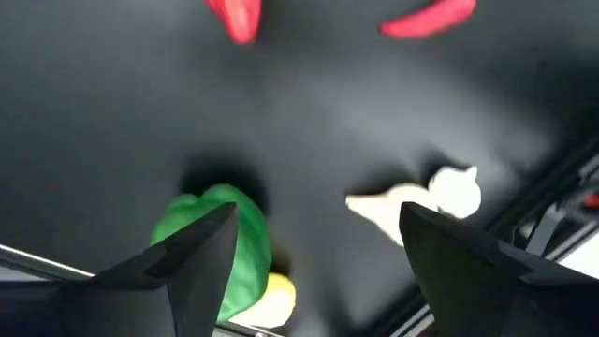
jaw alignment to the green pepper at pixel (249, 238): 0.041 m left, 0.053 m down
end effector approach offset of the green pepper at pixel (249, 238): 0.066 m
